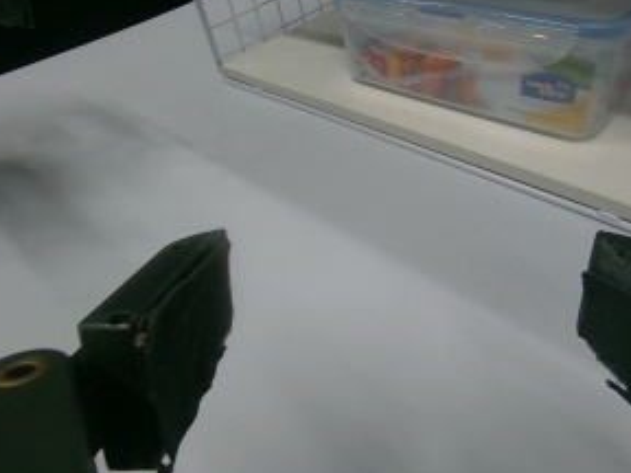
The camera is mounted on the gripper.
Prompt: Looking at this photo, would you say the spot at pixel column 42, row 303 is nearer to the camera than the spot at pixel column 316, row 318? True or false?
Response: false

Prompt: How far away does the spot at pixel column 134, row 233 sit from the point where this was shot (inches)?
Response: 11.4

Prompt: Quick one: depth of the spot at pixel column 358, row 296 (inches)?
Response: 8.8

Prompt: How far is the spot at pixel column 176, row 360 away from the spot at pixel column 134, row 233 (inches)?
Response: 9.2

